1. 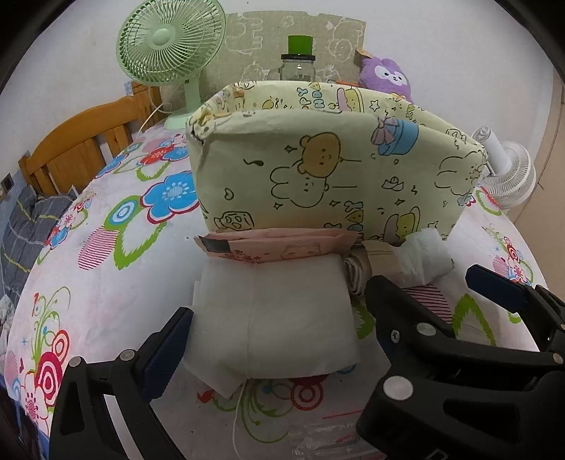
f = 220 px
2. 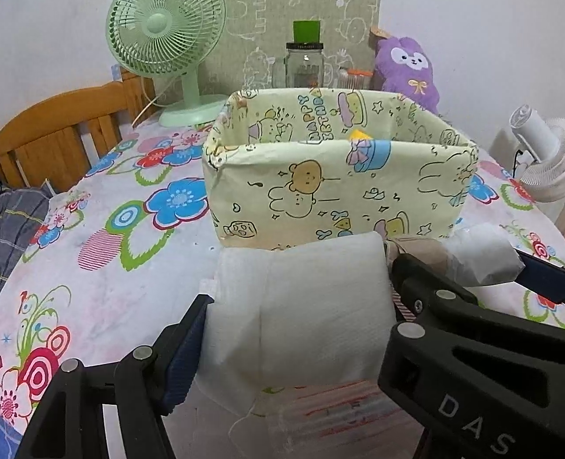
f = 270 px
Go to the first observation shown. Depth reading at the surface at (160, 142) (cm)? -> 32.1 centimetres
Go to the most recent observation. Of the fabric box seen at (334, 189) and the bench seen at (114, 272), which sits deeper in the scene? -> the bench
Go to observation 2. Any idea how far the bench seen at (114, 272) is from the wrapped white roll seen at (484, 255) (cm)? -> 27.9 centimetres
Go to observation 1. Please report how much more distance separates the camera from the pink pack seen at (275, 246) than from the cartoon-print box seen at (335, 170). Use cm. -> 2.2 centimetres
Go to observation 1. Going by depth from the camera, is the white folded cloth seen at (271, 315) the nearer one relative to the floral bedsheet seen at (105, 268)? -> yes
